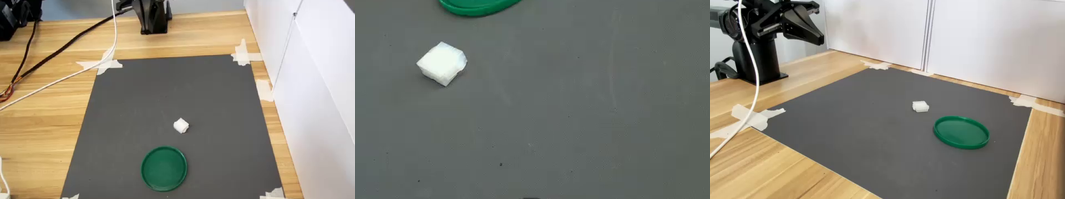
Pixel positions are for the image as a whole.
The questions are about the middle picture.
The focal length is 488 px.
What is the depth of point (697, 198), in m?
0.226
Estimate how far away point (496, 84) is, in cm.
30.5
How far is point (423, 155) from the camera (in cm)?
28.8
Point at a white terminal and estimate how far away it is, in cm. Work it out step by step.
Position in the image: (441, 64)
Endpoints: (428, 77), (456, 49)
Span in pixels = √((456 − 428)² + (77 − 49)²) = 40 px
Real span ≈ 2.6 cm
Distance from the camera = focal length × real span ÷ span in pixels = 488 × 2.6 ÷ 40 = 31.7 cm
